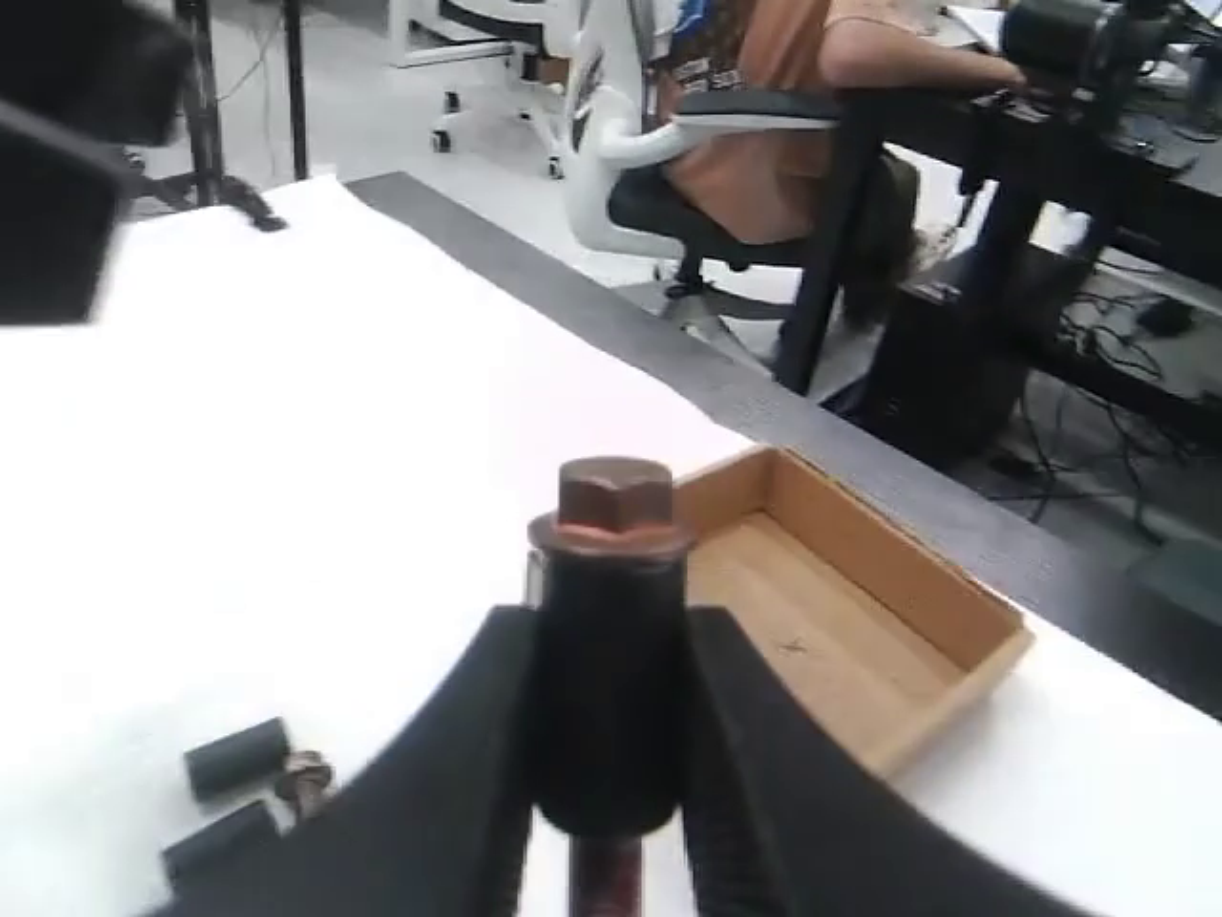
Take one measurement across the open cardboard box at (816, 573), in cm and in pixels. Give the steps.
Real size: about 15.9 cm
Edge pixels: (706, 470), (963, 710)
Size in pixels = sqrt((963 - 706)^2 + (710 - 470)^2) = 352 px
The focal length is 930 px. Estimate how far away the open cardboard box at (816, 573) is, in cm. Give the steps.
Depth = focal length * real size / size in pixels = 930 * 15.9 / 352 = 42.0 cm
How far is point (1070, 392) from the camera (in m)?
2.158
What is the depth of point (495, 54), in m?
3.704
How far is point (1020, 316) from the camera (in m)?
1.769
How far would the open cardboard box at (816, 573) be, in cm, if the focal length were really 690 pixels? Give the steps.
Depth = focal length * real size / size in pixels = 690 * 15.9 / 352 = 31.2 cm
